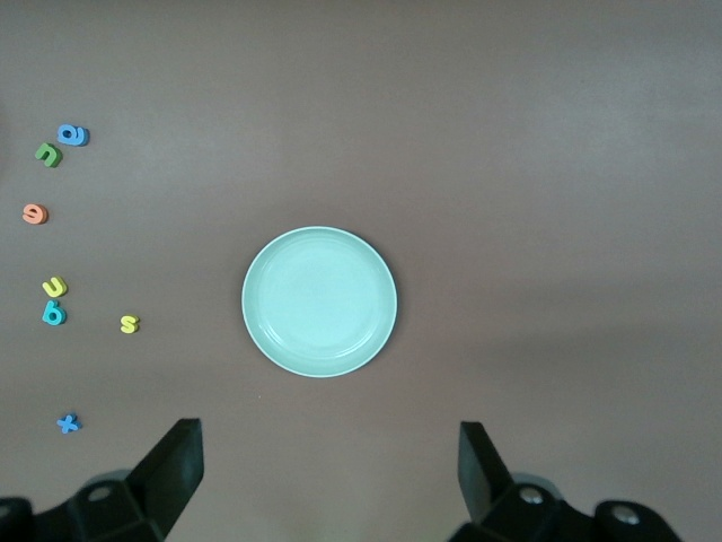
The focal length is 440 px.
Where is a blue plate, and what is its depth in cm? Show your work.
Location: (319, 290)
Endpoints: (241, 302), (396, 302)
Apparent span = 396 - 241 = 155 px
Physical span ≈ 19.9 cm
Depth = focal length * physical span / apparent span = 440 * 19.9 / 155 = 56.5 cm
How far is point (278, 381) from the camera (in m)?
0.604
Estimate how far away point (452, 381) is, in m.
0.597
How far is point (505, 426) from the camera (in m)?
0.606
